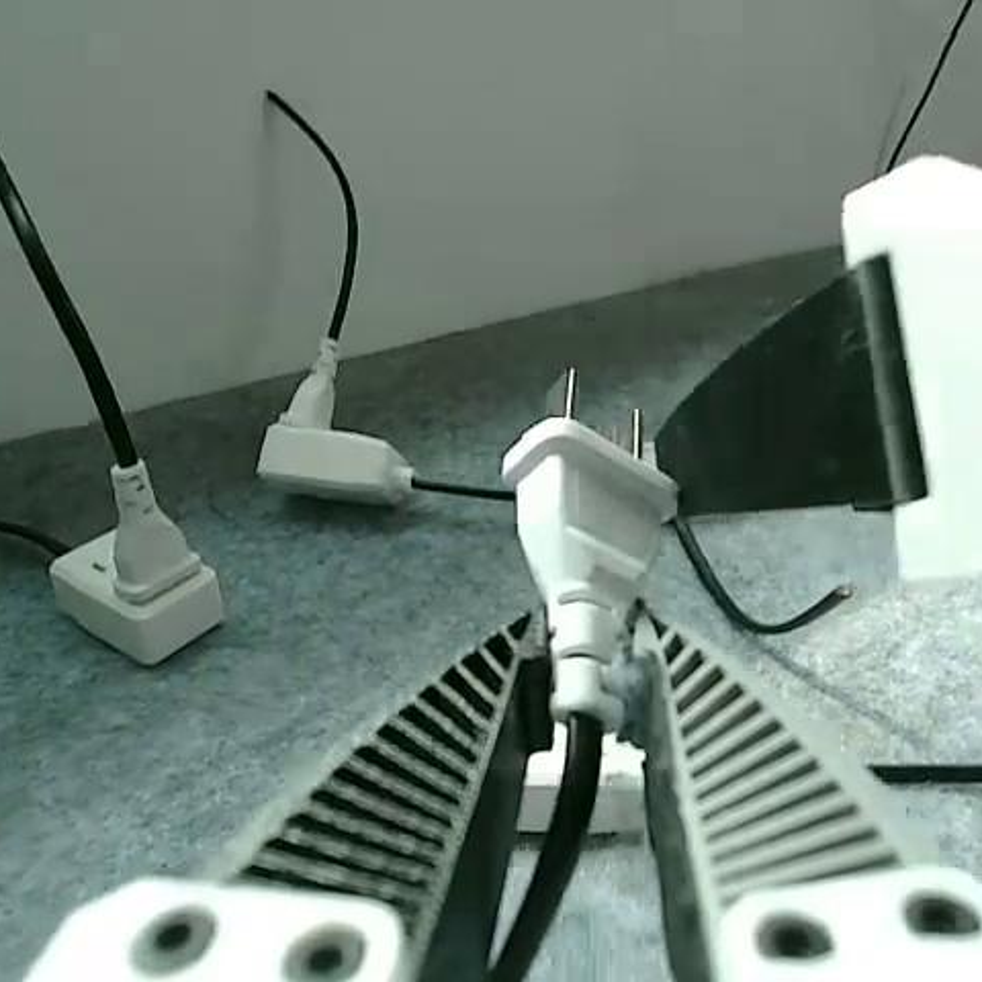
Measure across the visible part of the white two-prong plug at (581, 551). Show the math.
Actual size: about 1.9 cm
Opposite edges: (528, 563), (660, 534)
Size in pixels = sqrt((660 - 528)^2 + (563 - 534)^2) = 135 px
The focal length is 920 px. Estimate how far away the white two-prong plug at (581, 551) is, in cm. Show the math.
Depth = focal length * actual size / size in pixels = 920 * 1.9 / 135 = 12.9 cm
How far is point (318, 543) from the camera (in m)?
0.34
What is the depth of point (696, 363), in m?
0.48
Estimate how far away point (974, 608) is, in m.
0.32
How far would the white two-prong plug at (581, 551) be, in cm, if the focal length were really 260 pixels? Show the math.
Depth = focal length * actual size / size in pixels = 260 * 1.9 / 135 = 3.7 cm
